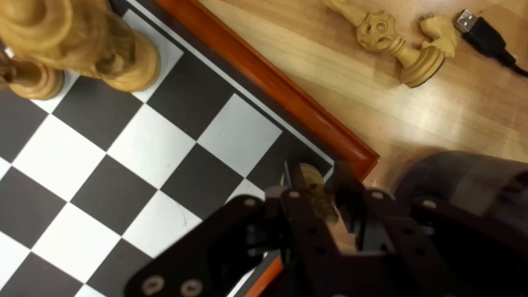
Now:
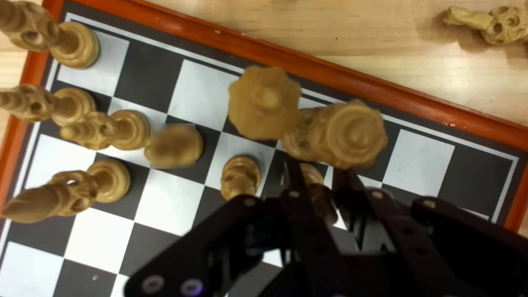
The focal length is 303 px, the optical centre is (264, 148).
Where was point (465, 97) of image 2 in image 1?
[321, 92]
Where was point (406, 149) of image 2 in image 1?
[233, 115]
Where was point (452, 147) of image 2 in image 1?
[279, 131]
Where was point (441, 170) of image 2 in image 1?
[260, 150]
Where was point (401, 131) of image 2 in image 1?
[235, 95]
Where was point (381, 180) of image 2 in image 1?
[196, 140]
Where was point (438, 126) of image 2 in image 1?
[274, 105]
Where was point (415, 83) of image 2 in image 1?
[277, 57]
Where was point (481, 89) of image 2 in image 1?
[340, 90]
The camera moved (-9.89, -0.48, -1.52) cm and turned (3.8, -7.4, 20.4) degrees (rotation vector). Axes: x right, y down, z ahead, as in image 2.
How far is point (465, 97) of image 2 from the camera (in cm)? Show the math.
In image 1: (321, 92)
Lens distortion: small
Without the rotation = (321, 92) rotated by (-3.8, 7.4, -20.4) degrees = (341, 87)
Parallax in x = 341 - 465 = -124 px
Pixels from centre = 341 - 264 = 77 px
Depth = (focal length × move right - pixels from centre × move ahead) / parallax = (303 × (-9.89) - 77 × (-1.52)) / (-124) = (-2996.67 - (-117.04)) / (-124) = -2879.63 / (-124) = 23.2 cm
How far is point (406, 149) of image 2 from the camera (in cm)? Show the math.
In image 1: (233, 115)
Lens distortion: small
Without the rotation = (233, 115) rotated by (-3.8, 7.4, -20.4) degrees = (266, 141)
Parallax in x = 266 - 406 = -140 px
Pixels from centre = 266 - 264 = 2 px
Depth = (focal length × move right - pixels from centre × move ahead) / parallax = (303 × (-9.89) - 2 × (-1.52)) / (-140) = (-2996.67 - (-3.04)) / (-140) = -2993.63 / (-140) = 21.4 cm
